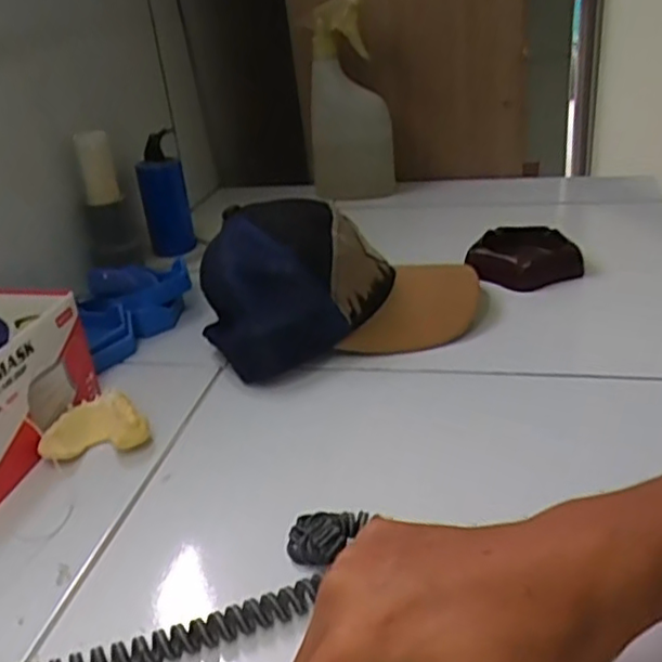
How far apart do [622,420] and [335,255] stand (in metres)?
0.245

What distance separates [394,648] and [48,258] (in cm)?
60.5

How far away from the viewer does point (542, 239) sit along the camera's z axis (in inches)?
28.27

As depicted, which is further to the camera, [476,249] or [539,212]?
[539,212]

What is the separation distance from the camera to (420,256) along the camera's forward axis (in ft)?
3.252

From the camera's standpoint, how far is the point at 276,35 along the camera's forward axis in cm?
95.9

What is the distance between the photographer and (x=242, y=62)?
0.992m

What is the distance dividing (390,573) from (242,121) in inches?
35.34

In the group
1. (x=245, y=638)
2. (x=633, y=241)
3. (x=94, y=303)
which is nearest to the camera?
(x=245, y=638)

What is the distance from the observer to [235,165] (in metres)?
1.092

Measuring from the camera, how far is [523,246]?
72.0cm

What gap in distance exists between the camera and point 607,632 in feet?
0.780

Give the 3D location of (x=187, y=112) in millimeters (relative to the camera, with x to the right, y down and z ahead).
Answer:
(-198, -303, 978)

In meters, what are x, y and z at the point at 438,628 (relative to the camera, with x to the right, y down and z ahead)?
(0.035, 0.098, 0.230)

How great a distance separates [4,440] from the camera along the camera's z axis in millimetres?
422

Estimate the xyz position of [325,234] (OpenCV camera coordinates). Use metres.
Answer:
(-0.004, -0.076, 0.557)

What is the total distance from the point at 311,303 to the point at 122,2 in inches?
20.31

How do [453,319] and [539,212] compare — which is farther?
[539,212]

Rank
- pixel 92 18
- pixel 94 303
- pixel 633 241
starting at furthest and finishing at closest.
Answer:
1. pixel 633 241
2. pixel 92 18
3. pixel 94 303

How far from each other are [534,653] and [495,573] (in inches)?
1.14

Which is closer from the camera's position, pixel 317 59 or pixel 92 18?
pixel 92 18

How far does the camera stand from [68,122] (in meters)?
0.688

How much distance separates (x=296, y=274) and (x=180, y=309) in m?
0.163
